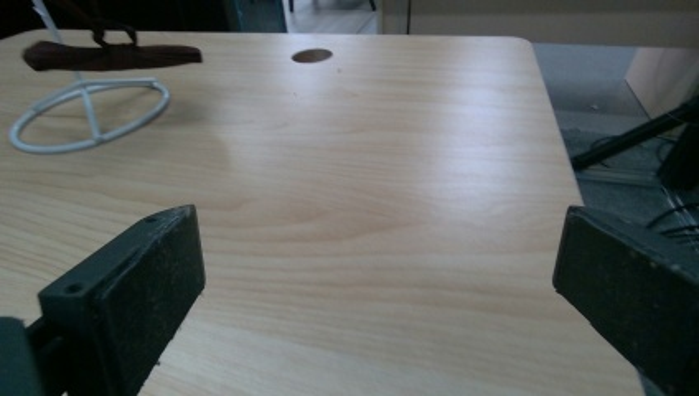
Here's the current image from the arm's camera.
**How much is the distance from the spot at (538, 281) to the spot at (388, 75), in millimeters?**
263 mm

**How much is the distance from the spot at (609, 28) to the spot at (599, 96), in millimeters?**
487 mm

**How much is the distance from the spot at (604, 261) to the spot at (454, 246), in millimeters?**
115 mm

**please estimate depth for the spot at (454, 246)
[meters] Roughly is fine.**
0.19 m

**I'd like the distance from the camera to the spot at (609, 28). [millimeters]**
1213 mm

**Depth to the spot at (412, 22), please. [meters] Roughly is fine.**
1.41 m

